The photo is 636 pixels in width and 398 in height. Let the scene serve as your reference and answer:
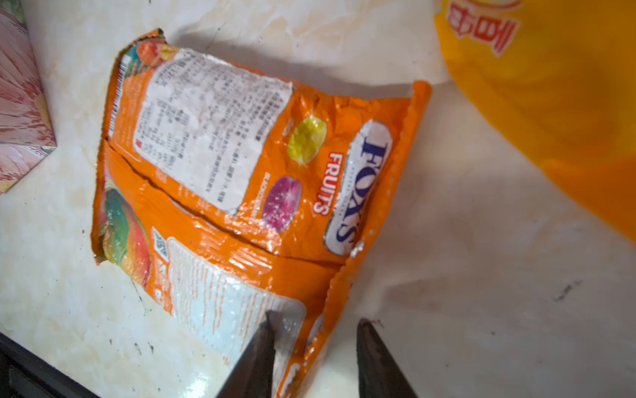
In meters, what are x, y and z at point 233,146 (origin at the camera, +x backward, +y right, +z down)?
(-0.081, -0.028, -0.016)

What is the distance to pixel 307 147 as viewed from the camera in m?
0.079

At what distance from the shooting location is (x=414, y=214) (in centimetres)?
9.6

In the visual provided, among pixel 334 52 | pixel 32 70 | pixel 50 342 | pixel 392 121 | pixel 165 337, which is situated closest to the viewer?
pixel 392 121

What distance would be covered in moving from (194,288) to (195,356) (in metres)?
0.076

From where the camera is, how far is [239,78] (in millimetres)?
87

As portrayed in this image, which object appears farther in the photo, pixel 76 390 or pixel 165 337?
pixel 76 390

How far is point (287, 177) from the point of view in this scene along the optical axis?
0.257 ft

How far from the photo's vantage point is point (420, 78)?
0.091m

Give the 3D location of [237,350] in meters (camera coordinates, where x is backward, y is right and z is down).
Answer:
(-0.098, -0.031, 0.055)

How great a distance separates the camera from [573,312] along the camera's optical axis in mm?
81

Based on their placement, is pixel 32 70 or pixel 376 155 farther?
pixel 32 70

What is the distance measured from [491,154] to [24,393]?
418 mm

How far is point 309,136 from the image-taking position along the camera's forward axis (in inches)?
3.12

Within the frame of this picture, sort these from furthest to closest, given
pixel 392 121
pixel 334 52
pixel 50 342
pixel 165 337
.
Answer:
pixel 50 342
pixel 165 337
pixel 334 52
pixel 392 121

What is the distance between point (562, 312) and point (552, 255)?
0.017 m

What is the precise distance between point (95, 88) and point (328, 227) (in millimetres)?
196

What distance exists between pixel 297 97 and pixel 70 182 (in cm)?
21.1

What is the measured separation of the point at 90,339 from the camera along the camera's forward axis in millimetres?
191

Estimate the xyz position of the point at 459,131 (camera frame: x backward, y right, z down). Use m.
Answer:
(-0.088, 0.050, -0.022)

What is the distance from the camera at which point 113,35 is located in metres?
0.155

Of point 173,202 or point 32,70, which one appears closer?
point 173,202

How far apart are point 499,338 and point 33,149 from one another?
306 millimetres
